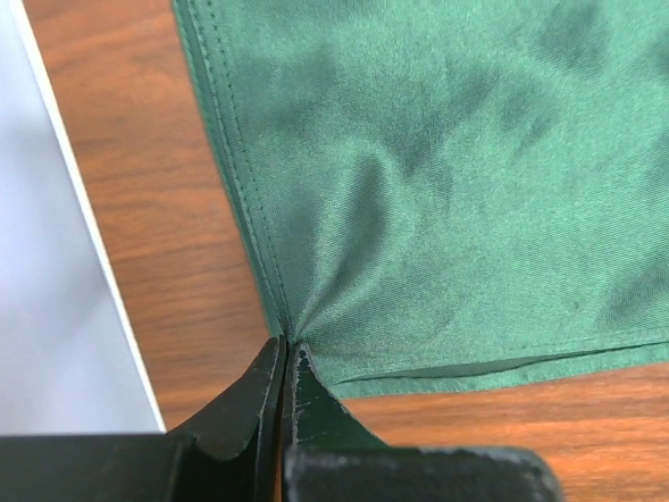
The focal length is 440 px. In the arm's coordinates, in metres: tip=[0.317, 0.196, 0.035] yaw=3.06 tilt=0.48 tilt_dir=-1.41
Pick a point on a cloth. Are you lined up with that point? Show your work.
Cloth: at (445, 167)
Going straight down, the gripper lands at: (296, 324)
Error right in the picture: about 0.047 m
Error up in the picture: about 0.058 m
Picture right, in the arm's axes = (cos(yaw), sin(yaw)) = (cos(3.06), sin(3.06)) = (-0.997, 0.082)
Picture up, in the arm's axes = (-sin(yaw), cos(yaw)) = (-0.082, -0.997)
Move = error right * picture right + error up * picture up = 0.047 * (-0.997, 0.082) + 0.058 * (-0.082, -0.997) = (-0.052, -0.054) m
Target = tip + move = (0.317, 0.196) + (-0.052, -0.054) = (0.265, 0.142) m
Length of the move = sqrt((-0.052)^2 + (-0.054)^2) = 0.075 m
Lined up (within 0.02 m)? 0.075 >= 0.02, so no
